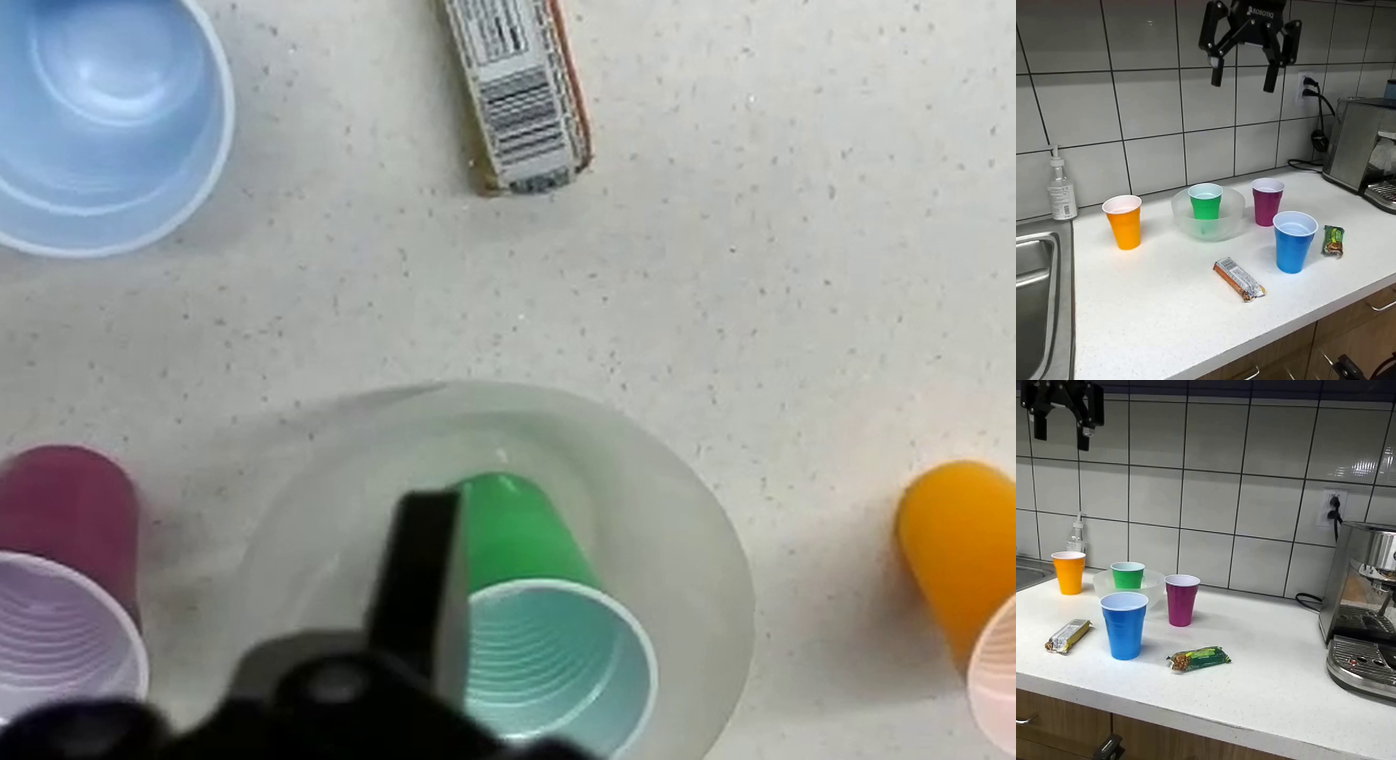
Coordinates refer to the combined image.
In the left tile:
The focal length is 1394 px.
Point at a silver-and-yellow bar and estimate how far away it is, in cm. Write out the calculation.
Location: (501, 29)
Edge pixels: (448, 31), (560, 5)
Apparent span = sqrt((560 - 448)^2 + (31 - 5)^2) = 115 px
Physical span: about 4.0 cm
Distance = focal length * physical span / apparent span = 1394 * 4.0 / 115 = 48.5 cm
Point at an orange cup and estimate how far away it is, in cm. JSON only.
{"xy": [986, 549], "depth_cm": 55.2}
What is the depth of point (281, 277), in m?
0.540
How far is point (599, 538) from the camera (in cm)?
59.0
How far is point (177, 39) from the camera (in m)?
0.487
